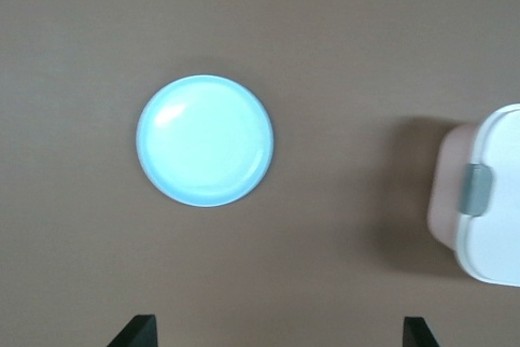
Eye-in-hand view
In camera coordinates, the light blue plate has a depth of 23.8 inches.
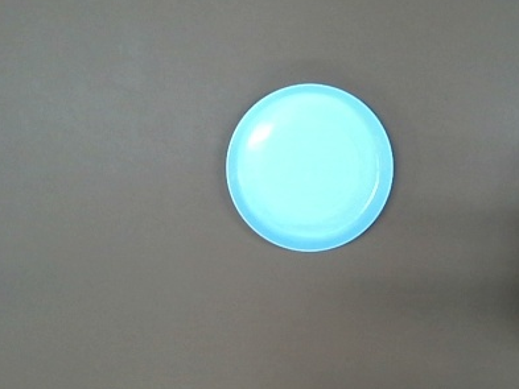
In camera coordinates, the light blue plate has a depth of 23.0 inches.
